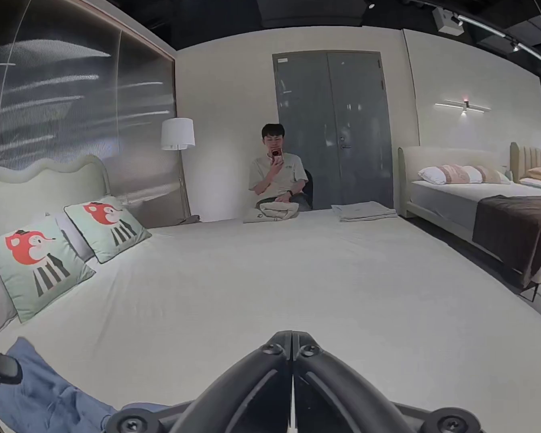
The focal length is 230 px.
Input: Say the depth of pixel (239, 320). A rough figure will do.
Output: 45 cm.
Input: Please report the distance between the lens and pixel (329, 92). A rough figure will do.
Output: 261 cm.
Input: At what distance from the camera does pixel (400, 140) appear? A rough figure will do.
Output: 263 cm.
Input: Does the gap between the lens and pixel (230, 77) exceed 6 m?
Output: No.
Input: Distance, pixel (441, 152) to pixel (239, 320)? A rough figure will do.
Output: 321 cm.
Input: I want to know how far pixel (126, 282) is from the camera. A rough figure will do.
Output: 70 cm.
